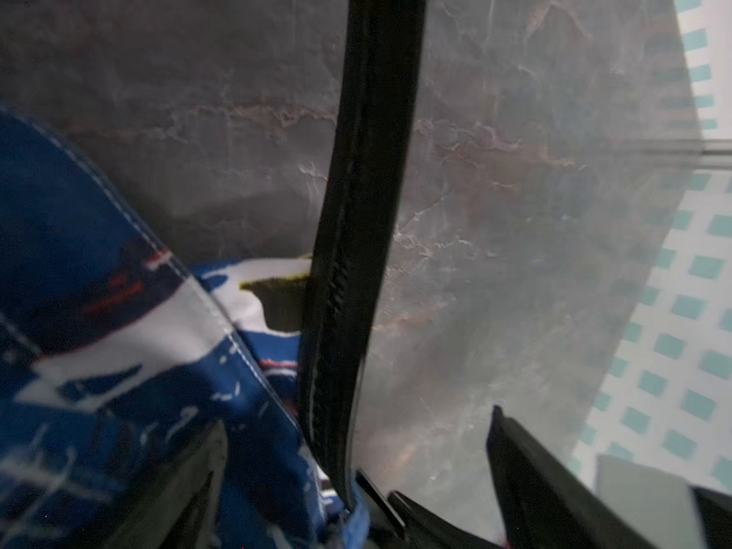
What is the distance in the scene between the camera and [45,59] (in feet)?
0.219

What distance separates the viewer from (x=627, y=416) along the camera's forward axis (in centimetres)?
52.8

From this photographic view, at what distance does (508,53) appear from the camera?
0.531 ft

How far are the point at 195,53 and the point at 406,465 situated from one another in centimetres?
23.9

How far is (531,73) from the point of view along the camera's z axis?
17.8 cm

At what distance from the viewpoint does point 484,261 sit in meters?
0.201

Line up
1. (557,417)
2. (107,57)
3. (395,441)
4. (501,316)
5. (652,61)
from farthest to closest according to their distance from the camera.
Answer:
1. (557,417)
2. (652,61)
3. (501,316)
4. (395,441)
5. (107,57)

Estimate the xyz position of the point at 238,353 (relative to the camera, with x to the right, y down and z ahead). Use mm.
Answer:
(-43, 25, 102)

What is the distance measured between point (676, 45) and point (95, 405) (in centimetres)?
48.2

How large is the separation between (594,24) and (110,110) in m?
0.272

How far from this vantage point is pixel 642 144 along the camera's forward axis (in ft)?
1.027

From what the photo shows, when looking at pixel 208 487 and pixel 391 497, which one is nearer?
pixel 208 487

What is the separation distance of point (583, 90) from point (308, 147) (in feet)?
0.702

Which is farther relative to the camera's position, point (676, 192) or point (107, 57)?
point (676, 192)

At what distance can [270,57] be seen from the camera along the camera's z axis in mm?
96

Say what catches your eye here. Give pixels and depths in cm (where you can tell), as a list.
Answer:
- trousers [50,285]: 7.0 cm
- belt [363,190]

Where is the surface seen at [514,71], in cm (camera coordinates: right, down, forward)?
(7.9, -10.2, 16.9)

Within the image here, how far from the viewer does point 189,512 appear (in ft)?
0.251
